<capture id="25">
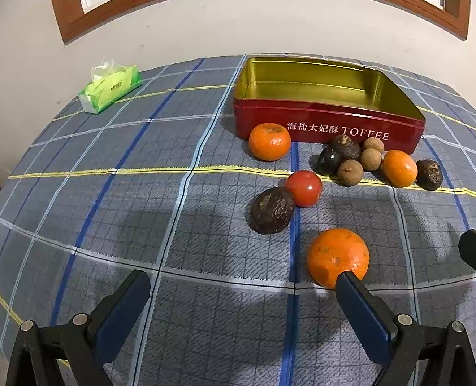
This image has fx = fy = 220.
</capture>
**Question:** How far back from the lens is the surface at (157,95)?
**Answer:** About 38.1 cm from the camera.

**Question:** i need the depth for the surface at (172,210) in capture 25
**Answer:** Estimated at 19.7 cm.

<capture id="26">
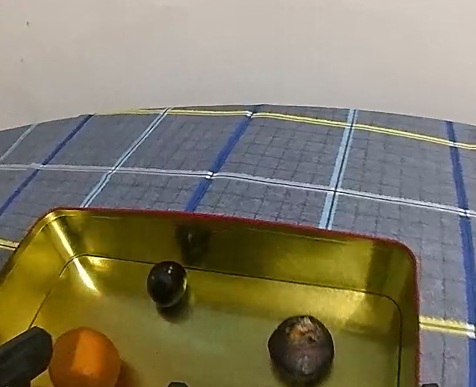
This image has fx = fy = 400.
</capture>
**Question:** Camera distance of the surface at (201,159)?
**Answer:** Somewhere near 36.2 cm.

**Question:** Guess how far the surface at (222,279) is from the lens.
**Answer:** Roughly 24.4 cm.

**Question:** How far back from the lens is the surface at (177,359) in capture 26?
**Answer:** It's roughly 20.5 cm from the lens.

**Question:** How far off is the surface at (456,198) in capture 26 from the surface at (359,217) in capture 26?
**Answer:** Somewhere around 9.0 cm.

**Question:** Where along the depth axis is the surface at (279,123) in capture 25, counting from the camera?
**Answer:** Close to 22.3 cm.

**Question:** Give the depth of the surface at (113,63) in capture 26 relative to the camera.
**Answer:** About 58.3 cm from the camera.

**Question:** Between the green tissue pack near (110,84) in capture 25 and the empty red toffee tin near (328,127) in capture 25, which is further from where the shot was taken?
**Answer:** Probably the green tissue pack.

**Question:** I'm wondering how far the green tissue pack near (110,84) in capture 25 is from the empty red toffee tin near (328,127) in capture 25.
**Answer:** About 43.3 cm apart.

